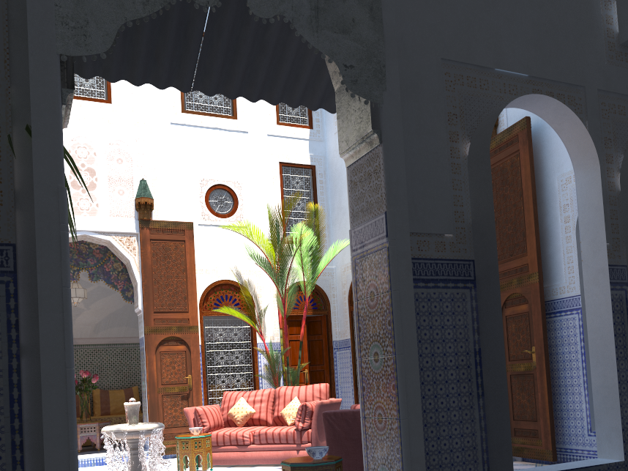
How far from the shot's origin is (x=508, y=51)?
3170 millimetres

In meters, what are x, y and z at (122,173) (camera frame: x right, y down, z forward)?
(-2.02, -0.63, 6.99)

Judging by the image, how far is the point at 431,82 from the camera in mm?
2934

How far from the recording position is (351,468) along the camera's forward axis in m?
3.33

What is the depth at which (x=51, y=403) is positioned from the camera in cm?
173

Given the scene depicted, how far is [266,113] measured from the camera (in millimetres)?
7896

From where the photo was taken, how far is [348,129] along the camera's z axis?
102 inches

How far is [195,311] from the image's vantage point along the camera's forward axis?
6.89m

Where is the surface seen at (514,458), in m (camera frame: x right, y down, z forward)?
(1.57, 1.71, 4.77)

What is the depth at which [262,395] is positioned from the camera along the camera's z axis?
5.96m

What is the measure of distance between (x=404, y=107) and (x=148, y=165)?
4810 mm

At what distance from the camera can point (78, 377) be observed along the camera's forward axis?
27.6ft

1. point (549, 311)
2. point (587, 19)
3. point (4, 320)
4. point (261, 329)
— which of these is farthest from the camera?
point (261, 329)

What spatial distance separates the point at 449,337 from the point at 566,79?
4.84ft

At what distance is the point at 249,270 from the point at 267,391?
1.74 metres

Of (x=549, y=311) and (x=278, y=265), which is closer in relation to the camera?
(x=549, y=311)

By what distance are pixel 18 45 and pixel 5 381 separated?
1096 millimetres

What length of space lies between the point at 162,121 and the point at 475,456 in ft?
18.7

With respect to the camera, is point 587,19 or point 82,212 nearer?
point 587,19

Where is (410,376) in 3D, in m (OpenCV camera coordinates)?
(0.35, 0.50, 2.24)

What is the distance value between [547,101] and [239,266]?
186 inches

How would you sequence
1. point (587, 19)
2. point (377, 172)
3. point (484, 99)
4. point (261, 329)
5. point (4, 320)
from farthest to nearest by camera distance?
point (261, 329) > point (587, 19) > point (484, 99) > point (377, 172) > point (4, 320)
